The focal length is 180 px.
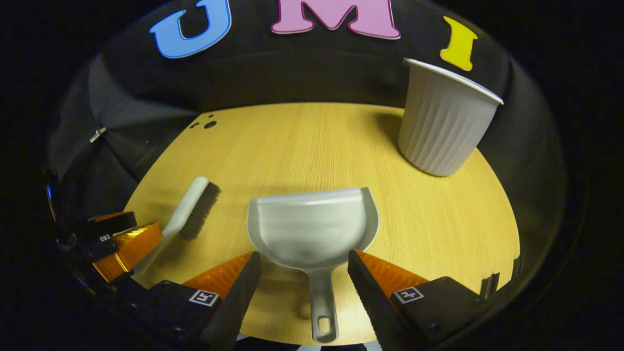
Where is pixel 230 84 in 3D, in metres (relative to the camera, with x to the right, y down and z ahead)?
(-0.241, -0.315, 0.417)

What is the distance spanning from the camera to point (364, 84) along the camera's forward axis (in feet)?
1.336

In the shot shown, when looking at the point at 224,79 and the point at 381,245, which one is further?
the point at 224,79

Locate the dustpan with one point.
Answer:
[312, 228]

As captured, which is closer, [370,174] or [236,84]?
[370,174]

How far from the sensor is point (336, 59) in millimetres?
340

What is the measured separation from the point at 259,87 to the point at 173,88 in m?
0.332

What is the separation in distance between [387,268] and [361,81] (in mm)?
479

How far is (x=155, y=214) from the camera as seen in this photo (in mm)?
254

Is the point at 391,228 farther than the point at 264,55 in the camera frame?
No

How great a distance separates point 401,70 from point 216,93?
56.0 cm

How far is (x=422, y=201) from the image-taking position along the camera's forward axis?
0.831ft

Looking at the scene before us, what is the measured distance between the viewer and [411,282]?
81 millimetres

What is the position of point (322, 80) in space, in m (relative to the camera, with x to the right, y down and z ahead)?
(0.032, -0.295, 0.411)

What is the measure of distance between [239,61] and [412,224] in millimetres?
566

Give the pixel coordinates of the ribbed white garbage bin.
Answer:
[443, 127]

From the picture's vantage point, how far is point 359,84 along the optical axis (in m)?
0.411

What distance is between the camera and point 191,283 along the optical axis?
7.3 centimetres

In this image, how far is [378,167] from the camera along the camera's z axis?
30.9 centimetres
